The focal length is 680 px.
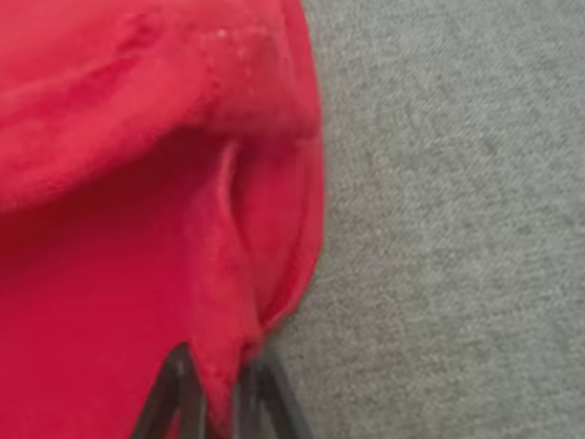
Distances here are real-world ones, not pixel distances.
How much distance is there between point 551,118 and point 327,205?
0.04 meters

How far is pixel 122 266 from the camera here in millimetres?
111

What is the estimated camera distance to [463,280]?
109 mm

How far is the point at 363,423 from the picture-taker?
9.7 centimetres

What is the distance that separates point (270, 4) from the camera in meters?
0.14

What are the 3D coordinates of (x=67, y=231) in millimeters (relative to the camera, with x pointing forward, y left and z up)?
(113, 38, -2)

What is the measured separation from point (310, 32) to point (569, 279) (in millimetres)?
73

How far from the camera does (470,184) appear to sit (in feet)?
0.39

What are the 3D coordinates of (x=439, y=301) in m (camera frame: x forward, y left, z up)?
(0.107, -0.023, -0.013)

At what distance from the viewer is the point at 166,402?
87 mm

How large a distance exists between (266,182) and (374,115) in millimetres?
29

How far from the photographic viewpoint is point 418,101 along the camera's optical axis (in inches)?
5.19

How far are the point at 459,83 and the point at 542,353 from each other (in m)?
0.06

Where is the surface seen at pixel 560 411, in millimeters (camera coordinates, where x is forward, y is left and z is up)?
(96, -38, -27)

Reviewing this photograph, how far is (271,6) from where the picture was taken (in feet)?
0.47

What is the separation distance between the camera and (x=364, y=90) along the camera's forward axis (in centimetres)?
13.5
